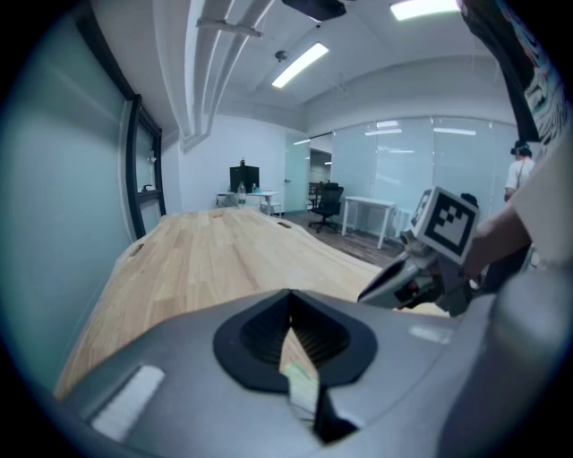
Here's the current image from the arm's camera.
Ranking pixel (226, 196) and pixel (317, 250) by depth, the farther comes out as pixel (226, 196).
Looking through the camera, pixel (229, 250) is about 42 centimeters away.
In the depth comparison of pixel (375, 263) and pixel (307, 154), the closer one is pixel (375, 263).
The image puts pixel (250, 224) at a depth of 72 centimeters.
The depth of pixel (218, 189) is 283 centimeters.
The actual distance between pixel (307, 154) and pixel (250, 224) is close to 407 centimeters.
